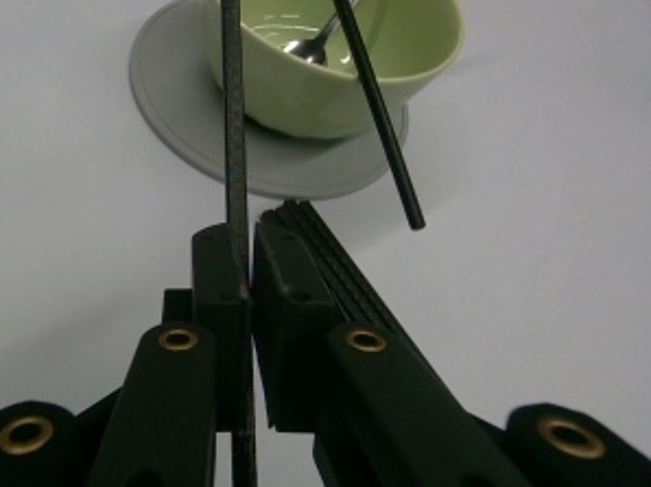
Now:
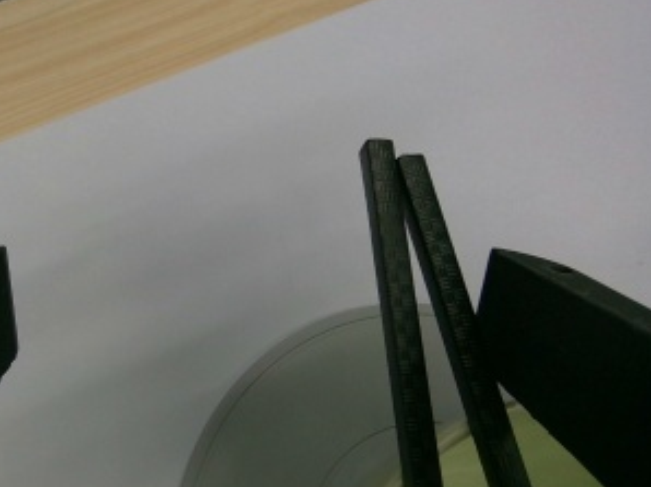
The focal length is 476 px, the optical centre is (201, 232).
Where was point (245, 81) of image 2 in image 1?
out of view
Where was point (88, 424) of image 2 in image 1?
[75, 25]
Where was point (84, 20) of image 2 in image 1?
out of view
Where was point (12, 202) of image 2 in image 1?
out of view
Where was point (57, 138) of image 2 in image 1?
out of view
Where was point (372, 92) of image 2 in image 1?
out of view
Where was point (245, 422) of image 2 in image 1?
[166, 22]
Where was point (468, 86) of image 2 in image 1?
out of view
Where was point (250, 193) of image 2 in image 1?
out of view
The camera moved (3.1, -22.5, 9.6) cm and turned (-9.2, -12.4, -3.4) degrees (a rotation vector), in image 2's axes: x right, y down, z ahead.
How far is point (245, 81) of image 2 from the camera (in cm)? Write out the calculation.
Match in image 1: out of view, so can't triangulate
Estimated depth: about 20.5 cm
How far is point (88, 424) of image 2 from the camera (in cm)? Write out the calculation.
Match in image 1: (75, 25)
Lens distortion: small
Corrected for the turn = (75, 25) rotated by (9.2, 12.4, 3.4) degrees = (190, -70)
Parallax in y = -70 - 424 = -494 px
Pixels from centre = -70 - 232 = -302 px
Depth = (focal length * move down - pixels from centre * move ahead) / parallax = (476 * (-22.5) - (-302) * 9.6) / (-494) = (-10710 - (-2899.2)) / (-494) = -7810.8 / (-494) = 15.8 cm
